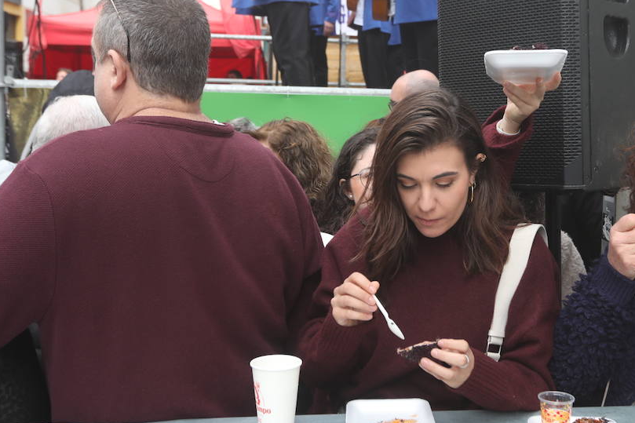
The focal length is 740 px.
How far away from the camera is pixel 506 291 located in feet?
5.69

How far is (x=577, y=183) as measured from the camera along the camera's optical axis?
86.0 inches

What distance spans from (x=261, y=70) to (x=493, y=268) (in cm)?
757

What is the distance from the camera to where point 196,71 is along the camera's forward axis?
5.54 ft

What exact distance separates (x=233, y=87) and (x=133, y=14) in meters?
2.70

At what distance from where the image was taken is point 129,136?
156cm

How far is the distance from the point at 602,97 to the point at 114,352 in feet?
5.18

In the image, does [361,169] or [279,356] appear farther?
[361,169]

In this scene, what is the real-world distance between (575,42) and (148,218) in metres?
1.37

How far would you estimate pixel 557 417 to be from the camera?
4.57 feet

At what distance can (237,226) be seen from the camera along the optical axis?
166 cm

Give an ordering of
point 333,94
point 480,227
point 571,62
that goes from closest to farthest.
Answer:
point 480,227
point 571,62
point 333,94

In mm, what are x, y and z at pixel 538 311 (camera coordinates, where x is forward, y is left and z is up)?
(1721, -518, -234)

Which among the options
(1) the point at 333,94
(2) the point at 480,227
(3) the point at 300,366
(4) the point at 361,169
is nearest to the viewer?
(3) the point at 300,366

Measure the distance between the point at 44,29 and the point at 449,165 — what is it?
6.68 m

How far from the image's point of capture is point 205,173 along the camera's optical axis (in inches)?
63.8

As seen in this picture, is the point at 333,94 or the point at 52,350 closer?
the point at 52,350

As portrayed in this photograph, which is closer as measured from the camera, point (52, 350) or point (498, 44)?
point (52, 350)

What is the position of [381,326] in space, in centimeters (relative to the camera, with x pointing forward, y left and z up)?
(180, -16, -28)

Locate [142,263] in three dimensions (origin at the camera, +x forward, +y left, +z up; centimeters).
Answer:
(155, 35, -10)

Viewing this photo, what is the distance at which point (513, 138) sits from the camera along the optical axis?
2.13 metres

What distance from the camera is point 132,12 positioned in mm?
1639

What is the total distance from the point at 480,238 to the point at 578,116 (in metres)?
0.64
